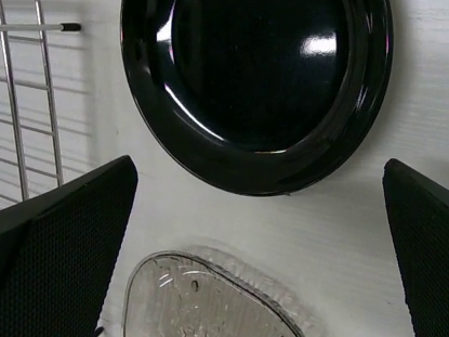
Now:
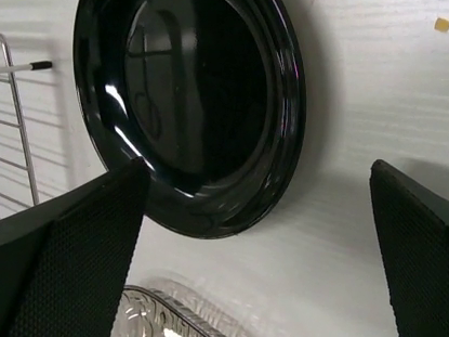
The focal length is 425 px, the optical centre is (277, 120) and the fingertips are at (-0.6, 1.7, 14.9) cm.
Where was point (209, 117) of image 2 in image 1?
[270, 76]
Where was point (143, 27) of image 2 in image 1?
out of view
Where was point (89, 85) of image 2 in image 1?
[140, 36]
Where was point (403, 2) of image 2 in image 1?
out of view
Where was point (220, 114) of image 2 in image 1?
[284, 73]
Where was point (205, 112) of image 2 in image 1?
[266, 71]
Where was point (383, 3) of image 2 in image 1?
out of view
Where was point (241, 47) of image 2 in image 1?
[317, 6]
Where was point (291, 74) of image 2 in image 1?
[379, 33]
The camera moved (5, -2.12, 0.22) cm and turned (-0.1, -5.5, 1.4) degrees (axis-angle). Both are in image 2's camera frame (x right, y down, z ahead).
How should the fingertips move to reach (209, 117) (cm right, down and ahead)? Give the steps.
In image 1: (270, 76)
Lens distortion: small
Corrected for the turn = (270, 76) rotated by (0.1, 5.5, -1.4) degrees = (310, 75)
Parallax in x = 310 − 209 = 101 px
Pixels from centre = 310 − 277 = 33 px
Depth = (focal length × move right − pixels from centre × move ahead) / parallax = (425 × 5 − 33 × 0.22) / 101 = (2125 − 7.26) / 101 = 2117.74 / 101 = 21.0 cm
Right of the camera = (x − centre x) × depth / focal length = (209 − 277) × 21.0 / 425 = -3.4 cm
Down from the camera = (y − centre y) × depth / focal length = (117 − 120) × 21.0 / 425 = -0.1 cm
From the fingertips = (right, down, depth) − fingertips = (-3.4, -0.1, 21.0) − (-0.6, 1.7, 14.9) = (-2.8, -1.8, 6.1) cm
Between the fingers? no
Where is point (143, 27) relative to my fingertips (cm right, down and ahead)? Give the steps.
In image 1: out of view, so can't triangulate
Depth ≈ 21.5 cm
Right of the camera = (x − centre x) × depth / focal length = (143 − 277) × 21.5 / 425 = -6.8 cm
Down from the camera = (y − centre y) × depth / focal length = (27 − 120) × 21.5 / 425 = -4.7 cm
From the fingertips = (right, down, depth) − fingertips = (-6.8, -4.7, 21.5) − (-0.6, 1.7, 14.9) = (-6.2, -6.4, 6.6) cm
Between the fingers? no
